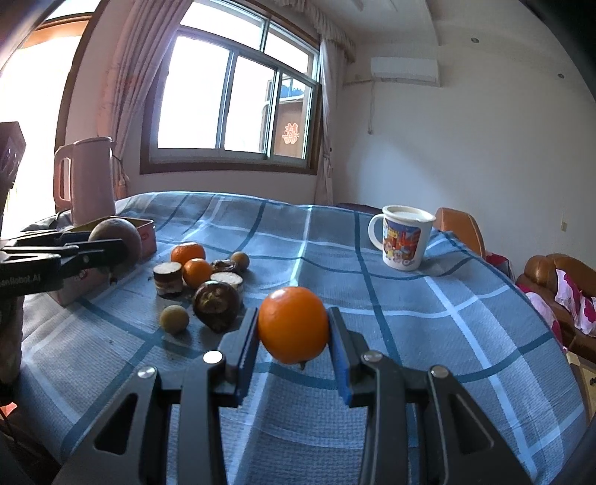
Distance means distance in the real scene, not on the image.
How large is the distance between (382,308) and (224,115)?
1689mm

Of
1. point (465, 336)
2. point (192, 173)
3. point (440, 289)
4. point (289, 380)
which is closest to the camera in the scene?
point (289, 380)

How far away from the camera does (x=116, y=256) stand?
0.129 m

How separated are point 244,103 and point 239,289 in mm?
1862

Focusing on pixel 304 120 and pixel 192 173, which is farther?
pixel 304 120

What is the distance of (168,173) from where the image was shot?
3.891ft

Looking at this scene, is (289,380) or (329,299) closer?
(289,380)

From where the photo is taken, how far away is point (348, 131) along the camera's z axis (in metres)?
2.368

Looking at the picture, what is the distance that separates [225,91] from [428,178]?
6.755 feet

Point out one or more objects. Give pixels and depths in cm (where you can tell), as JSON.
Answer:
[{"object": "window", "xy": [238, 104]}, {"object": "small tan fruit", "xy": [174, 318], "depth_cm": 16.7}, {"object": "cartoon mug", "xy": [403, 238], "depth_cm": 33.4}, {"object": "pink kettle", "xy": [87, 179]}, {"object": "dark broken-open fruit", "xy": [217, 305], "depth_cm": 17.8}]

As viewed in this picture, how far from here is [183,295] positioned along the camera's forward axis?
22.5cm

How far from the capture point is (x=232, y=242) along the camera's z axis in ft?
1.280

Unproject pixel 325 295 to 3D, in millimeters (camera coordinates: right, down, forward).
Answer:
(40, 47, 262)

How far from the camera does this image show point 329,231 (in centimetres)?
44.8

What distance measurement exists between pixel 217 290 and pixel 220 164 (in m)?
1.510

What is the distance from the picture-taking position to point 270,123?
5.814 feet

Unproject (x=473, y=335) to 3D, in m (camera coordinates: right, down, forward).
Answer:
(0.197, 0.087, 0.175)

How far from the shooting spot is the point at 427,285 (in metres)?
0.292
